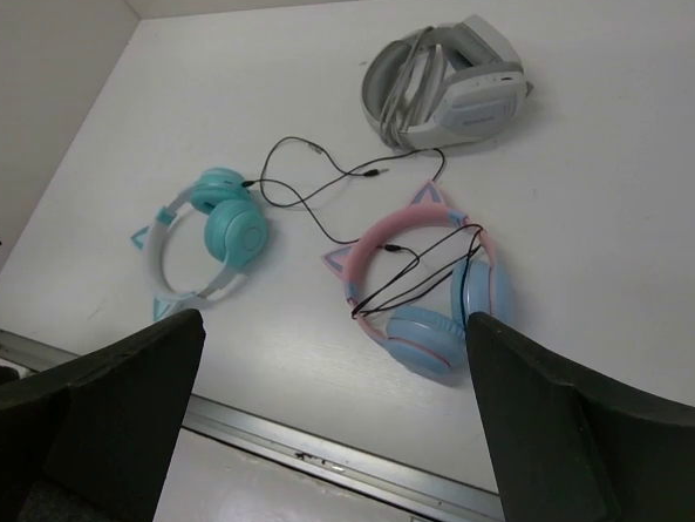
distance to the spot at pixel (68,165) minus distance to the spot at pixel (484,106):
334 mm
the spot at pixel (572,411) range from camera:
78 mm
range to the spot at pixel (261,325):
601 mm
distance from camera to the spot at pixel (361,28):
761 mm
the spot at pixel (304,160) z distance from camera:
689 mm
viewer distance to the spot at pixel (512,277):
521 mm
